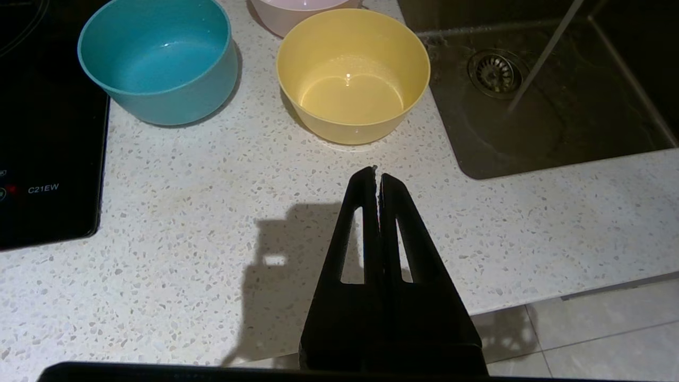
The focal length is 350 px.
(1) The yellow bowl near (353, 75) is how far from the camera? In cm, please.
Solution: It's roughly 33.6 cm from the lens.
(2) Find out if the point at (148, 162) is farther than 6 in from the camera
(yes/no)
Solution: Yes.
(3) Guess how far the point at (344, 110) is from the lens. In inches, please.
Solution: Maybe 12.6 in.
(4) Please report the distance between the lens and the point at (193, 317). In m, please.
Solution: Close to 0.248 m.
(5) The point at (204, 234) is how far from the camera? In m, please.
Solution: Roughly 0.272 m.
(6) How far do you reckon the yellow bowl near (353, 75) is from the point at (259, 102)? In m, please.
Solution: That's roughly 0.094 m.
